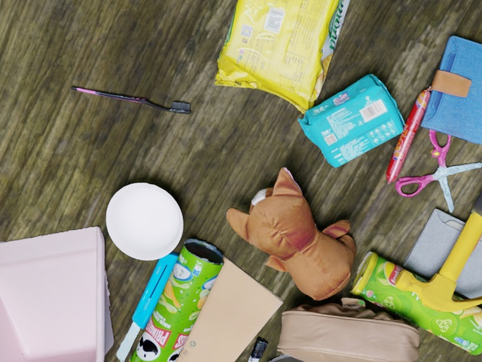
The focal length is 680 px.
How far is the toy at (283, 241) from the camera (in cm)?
99.3
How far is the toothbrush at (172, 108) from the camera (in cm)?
102.1
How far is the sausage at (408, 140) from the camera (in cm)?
98.7
